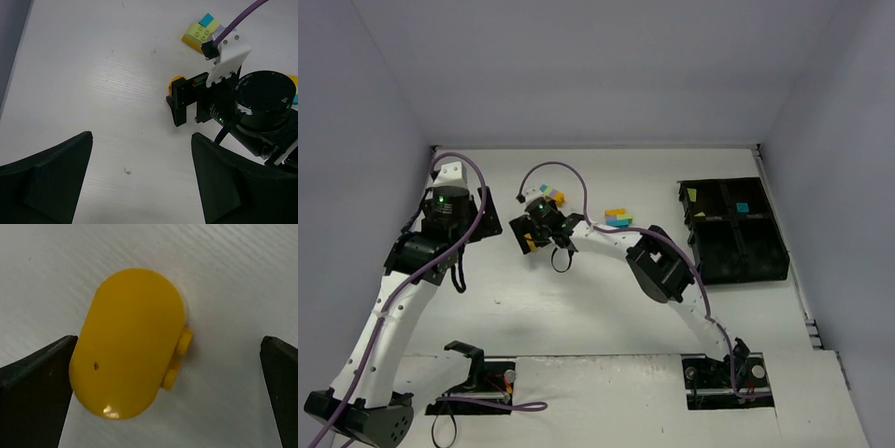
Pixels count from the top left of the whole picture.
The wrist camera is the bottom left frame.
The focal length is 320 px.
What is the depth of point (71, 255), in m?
0.161
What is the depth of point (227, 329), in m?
0.152
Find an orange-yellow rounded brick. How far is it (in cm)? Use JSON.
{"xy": [128, 342], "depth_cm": 12.6}
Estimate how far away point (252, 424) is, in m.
0.152
